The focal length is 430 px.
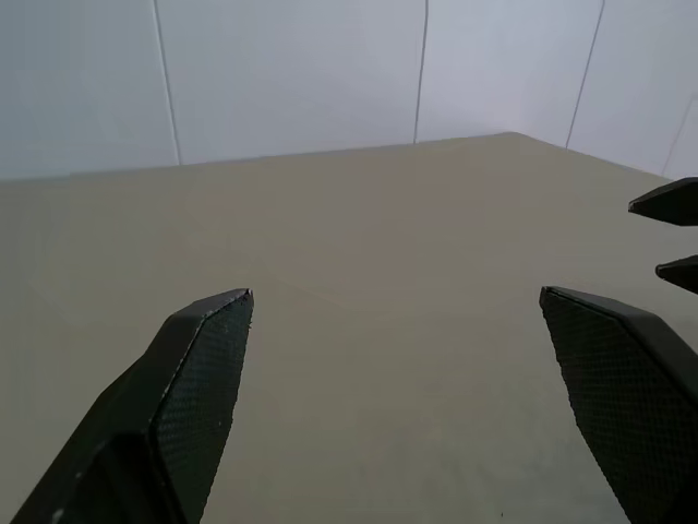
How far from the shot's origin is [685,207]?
8.82 inches

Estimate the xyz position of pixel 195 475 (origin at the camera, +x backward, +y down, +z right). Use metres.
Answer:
(-0.069, 0.034, -0.025)

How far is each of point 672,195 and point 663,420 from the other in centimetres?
21.2

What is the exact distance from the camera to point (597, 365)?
8.0 centimetres

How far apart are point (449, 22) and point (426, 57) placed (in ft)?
0.207

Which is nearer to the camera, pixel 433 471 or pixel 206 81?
pixel 433 471

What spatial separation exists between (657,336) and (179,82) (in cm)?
61.4

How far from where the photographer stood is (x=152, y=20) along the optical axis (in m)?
0.519

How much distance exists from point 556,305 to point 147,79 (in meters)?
0.597

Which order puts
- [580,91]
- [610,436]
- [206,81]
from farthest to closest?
1. [580,91]
2. [206,81]
3. [610,436]

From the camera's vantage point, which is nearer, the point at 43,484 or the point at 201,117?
the point at 43,484

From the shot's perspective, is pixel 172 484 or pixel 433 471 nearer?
pixel 172 484

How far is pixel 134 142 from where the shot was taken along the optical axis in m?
0.570

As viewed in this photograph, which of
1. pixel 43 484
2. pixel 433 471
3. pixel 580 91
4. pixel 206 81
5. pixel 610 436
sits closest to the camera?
pixel 43 484

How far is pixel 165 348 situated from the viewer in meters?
0.068

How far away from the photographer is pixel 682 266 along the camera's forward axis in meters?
0.204

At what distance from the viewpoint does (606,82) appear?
810 millimetres

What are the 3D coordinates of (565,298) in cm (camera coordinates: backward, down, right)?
(-9.3, 0.7, 4.7)

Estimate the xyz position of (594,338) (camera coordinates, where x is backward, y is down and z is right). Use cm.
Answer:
(-8.1, 1.4, 4.7)

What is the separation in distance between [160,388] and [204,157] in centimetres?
59.7

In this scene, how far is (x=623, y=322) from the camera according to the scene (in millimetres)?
73

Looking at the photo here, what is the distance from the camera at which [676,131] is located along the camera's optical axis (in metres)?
0.885

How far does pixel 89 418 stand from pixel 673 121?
3.689ft
